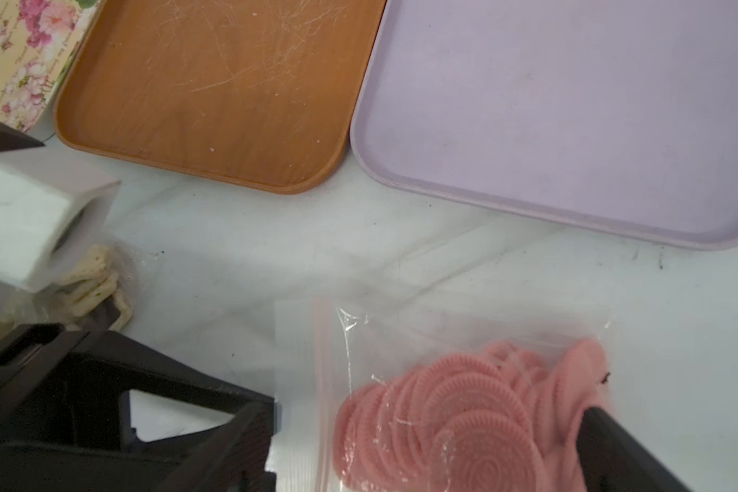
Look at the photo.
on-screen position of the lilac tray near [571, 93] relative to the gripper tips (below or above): Above.
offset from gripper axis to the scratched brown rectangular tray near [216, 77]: Left by 148 mm and up by 60 mm.
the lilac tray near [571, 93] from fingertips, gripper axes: Right by 84 mm, up by 57 mm and forward by 160 mm.
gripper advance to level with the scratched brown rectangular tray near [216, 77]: 209 mm.
